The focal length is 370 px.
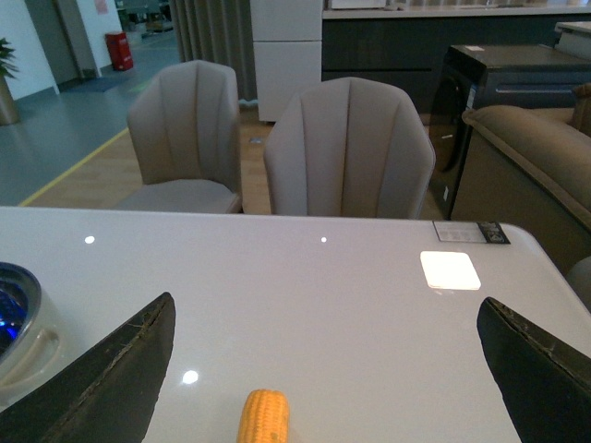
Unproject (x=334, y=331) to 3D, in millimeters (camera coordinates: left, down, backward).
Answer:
(-59, 159, -552)

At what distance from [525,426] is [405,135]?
0.946 meters

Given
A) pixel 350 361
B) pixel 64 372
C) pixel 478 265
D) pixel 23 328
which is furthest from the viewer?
pixel 478 265

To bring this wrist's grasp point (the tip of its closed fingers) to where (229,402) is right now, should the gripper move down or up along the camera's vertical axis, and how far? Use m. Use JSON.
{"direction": "down", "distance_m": 0.191}

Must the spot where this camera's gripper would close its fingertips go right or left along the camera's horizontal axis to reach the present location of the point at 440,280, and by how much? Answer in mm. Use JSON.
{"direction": "right", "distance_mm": 248}

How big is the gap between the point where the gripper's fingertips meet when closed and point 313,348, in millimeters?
451

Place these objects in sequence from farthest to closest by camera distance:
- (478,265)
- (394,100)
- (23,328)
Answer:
(394,100), (478,265), (23,328)

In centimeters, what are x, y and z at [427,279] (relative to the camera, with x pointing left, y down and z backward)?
(-23.4, 9.5, -65.3)

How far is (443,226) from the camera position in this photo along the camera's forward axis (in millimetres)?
804

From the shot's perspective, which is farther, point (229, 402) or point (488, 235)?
point (488, 235)

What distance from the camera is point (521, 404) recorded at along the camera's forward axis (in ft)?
0.275

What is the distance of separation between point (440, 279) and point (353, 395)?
0.294m

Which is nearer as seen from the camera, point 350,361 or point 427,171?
point 350,361

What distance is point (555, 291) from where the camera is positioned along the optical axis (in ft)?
2.056

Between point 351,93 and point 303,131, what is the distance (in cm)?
16.5

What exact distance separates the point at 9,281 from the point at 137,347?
0.481 meters

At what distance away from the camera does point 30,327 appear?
375 mm

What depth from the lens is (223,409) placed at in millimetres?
432

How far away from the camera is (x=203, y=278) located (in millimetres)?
660

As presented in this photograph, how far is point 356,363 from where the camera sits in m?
0.502

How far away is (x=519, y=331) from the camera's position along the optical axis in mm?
84

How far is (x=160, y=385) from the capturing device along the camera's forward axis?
91mm

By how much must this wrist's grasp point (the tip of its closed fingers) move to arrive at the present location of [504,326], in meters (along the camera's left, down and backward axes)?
(-0.043, 0.002, 0.012)

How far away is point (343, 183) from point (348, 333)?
57.5 centimetres

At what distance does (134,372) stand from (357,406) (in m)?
0.425

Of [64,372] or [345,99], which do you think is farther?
[345,99]

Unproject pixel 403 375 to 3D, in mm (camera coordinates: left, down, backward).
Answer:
(-143, 199, -487)
